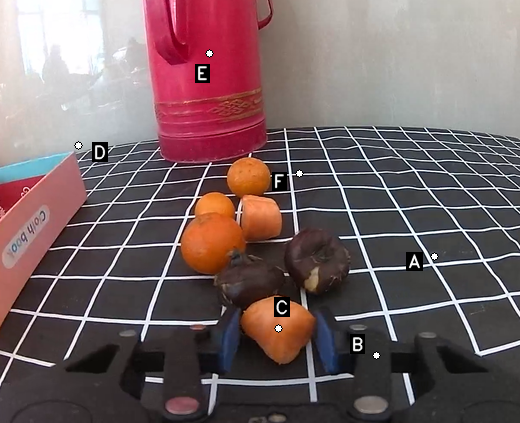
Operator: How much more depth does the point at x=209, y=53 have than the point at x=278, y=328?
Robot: 19.5 cm
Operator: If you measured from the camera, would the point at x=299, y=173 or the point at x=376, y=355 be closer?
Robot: The point at x=376, y=355
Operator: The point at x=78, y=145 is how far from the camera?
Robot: 52.0 cm
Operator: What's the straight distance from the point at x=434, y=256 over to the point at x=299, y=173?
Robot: 17.4 cm
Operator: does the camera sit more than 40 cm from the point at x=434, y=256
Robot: No
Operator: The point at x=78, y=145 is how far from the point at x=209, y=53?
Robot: 34.3 cm
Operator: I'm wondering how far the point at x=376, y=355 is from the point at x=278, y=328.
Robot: 6.7 cm
